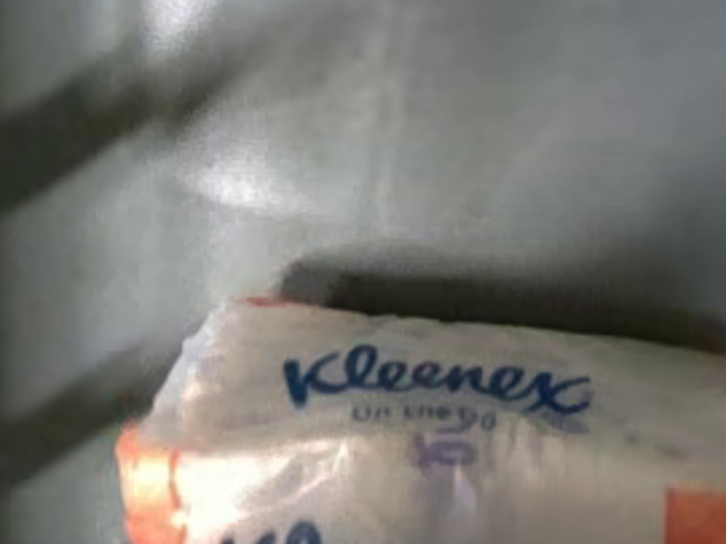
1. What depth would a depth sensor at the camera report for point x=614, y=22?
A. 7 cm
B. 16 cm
A.
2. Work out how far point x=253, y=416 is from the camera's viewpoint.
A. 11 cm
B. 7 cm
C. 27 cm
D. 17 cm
B.
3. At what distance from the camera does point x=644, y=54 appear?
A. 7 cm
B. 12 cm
A.
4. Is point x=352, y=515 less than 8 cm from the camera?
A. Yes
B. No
A.
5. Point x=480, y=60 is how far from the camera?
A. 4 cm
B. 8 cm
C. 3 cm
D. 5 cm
B.
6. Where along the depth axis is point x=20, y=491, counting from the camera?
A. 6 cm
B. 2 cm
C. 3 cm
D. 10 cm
D.
